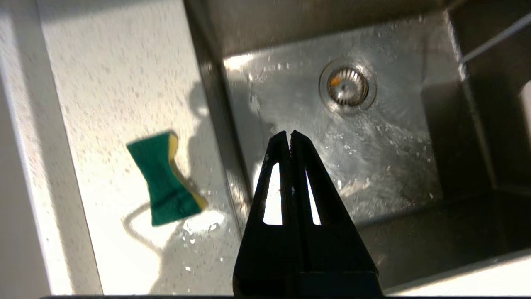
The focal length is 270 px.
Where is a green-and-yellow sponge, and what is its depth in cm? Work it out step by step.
Position in the image: (165, 182)
Edge pixels: (153, 135), (181, 219)
Span in the image = sqrt((181 - 153)^2 + (219 - 135)^2) = 89 px
True span: about 9.5 cm
Depth = focal length * true span / span in the image = 270 * 9.5 / 89 = 28.8 cm
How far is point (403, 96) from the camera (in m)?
0.54
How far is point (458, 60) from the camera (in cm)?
52.1
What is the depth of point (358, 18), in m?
0.48
